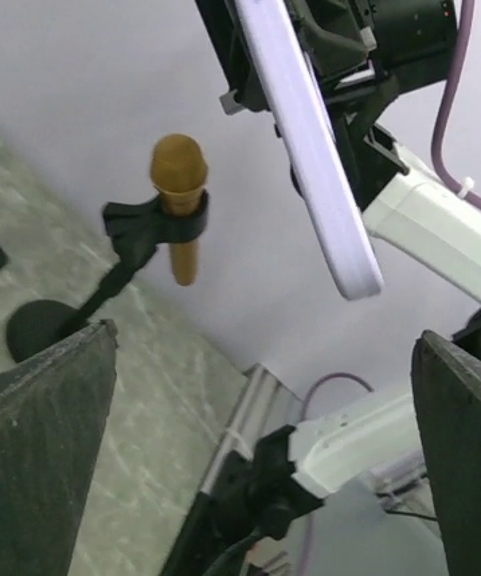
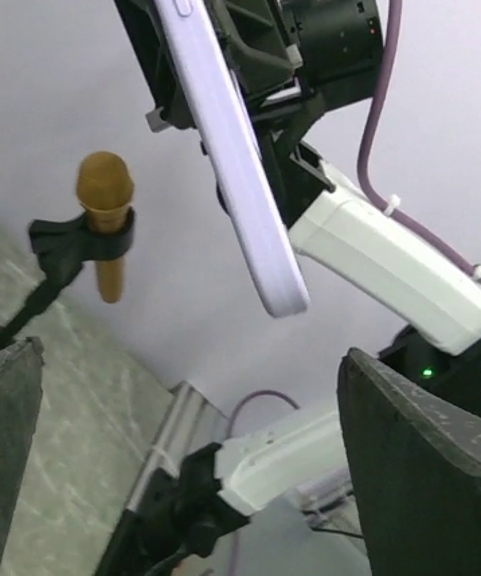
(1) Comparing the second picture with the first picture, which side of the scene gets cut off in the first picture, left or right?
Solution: Right
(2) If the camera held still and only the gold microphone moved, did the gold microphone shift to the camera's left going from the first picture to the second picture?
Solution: Yes
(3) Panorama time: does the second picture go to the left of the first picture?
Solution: No
